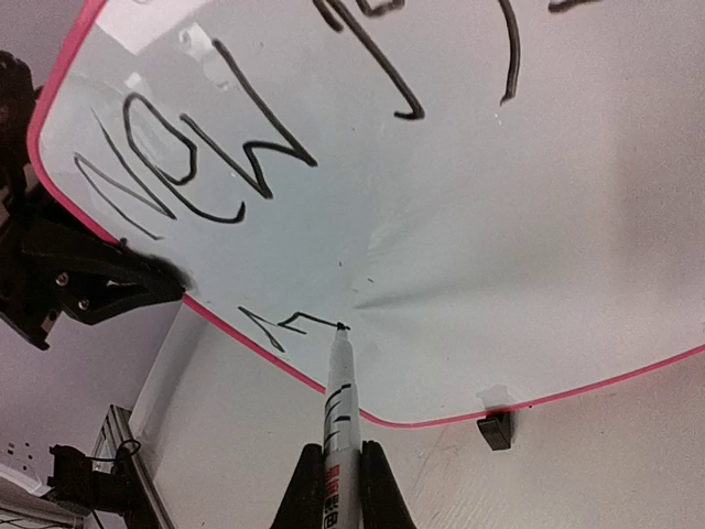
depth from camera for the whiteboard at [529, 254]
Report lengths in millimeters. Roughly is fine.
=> Measured from the camera, the whiteboard at [529, 254] is 122 mm away.
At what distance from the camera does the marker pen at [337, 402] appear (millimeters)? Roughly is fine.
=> In this image, the depth of the marker pen at [337, 402] is roughly 106 mm.
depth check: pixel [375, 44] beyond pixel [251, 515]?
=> no
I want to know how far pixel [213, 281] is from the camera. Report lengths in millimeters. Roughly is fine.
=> By my estimate, pixel [213, 281] is 154 mm from the camera.
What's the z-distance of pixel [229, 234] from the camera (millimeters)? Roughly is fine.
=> Looking through the camera, pixel [229, 234] is about 132 mm away.
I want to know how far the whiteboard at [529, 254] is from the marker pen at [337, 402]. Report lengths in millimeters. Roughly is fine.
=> The 3D distance between the whiteboard at [529, 254] and the marker pen at [337, 402] comes to 82 mm.
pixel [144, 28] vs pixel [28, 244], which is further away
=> Of pixel [144, 28] and pixel [28, 244], the one farther from the camera is pixel [28, 244].
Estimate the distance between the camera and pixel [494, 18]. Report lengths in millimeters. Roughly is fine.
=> The depth at pixel [494, 18] is 68 mm.
